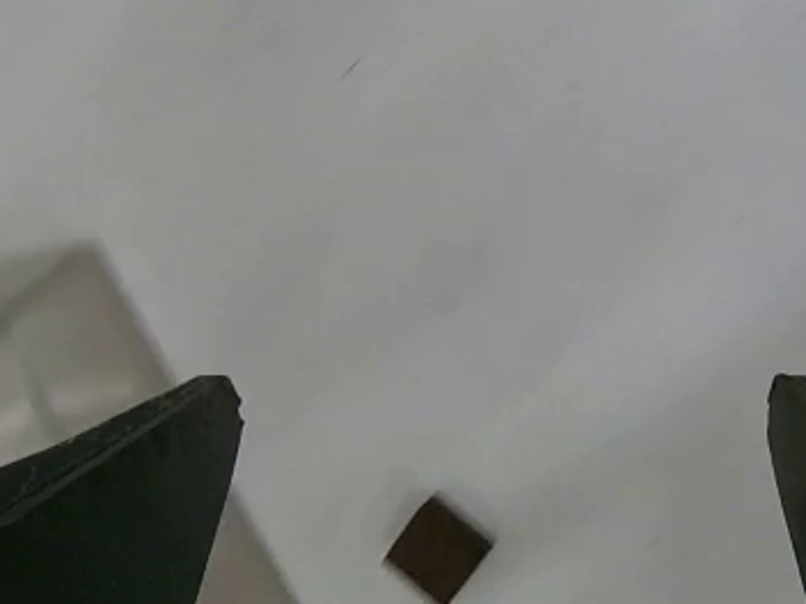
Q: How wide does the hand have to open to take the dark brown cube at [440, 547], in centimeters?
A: 3
